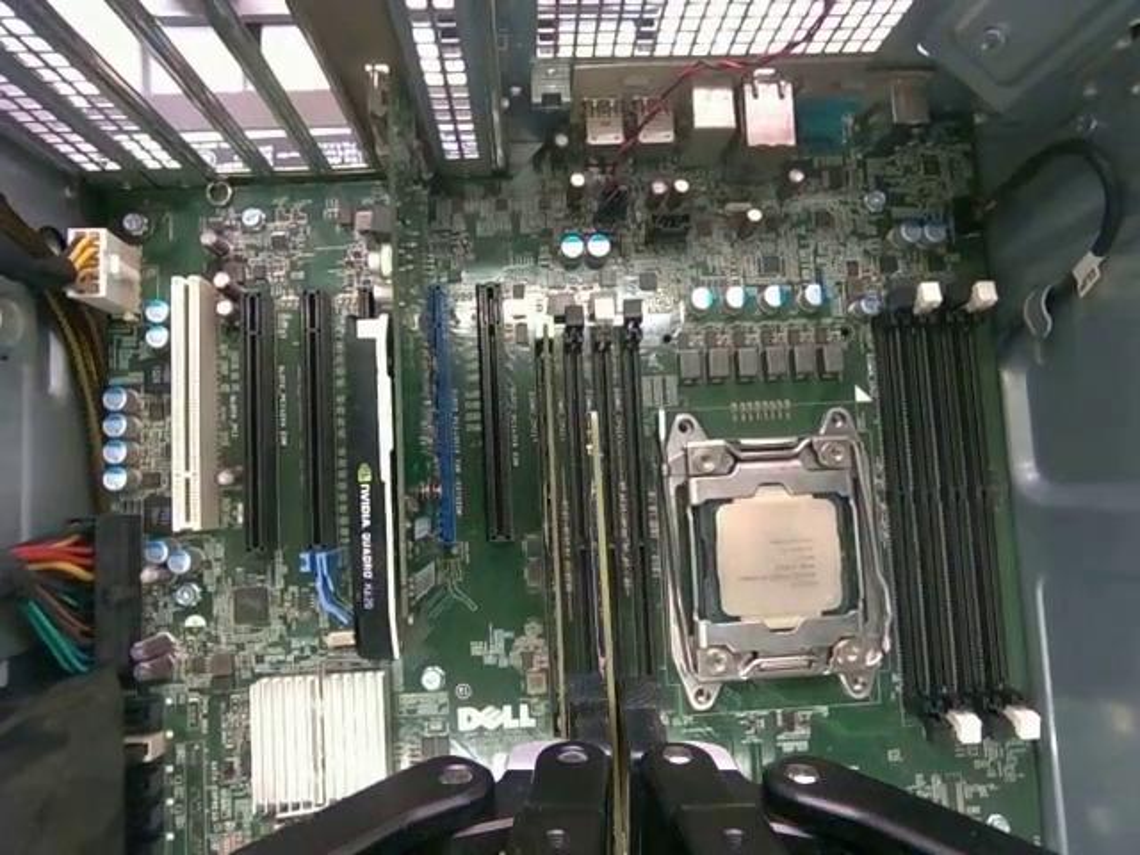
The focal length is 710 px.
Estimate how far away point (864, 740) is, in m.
0.247
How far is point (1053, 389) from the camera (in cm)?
24.1
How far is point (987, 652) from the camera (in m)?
0.248
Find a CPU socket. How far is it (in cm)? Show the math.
Pixel: (777, 553)
Edge pixels: (766, 438), (783, 675)
Size in pixels = sqrt((783 - 766)^2 + (675 - 438)^2) = 238 px
Physical size: about 8.2 cm
Depth = focal length * physical size / size in pixels = 710 * 8.2 / 238 = 24.5 cm
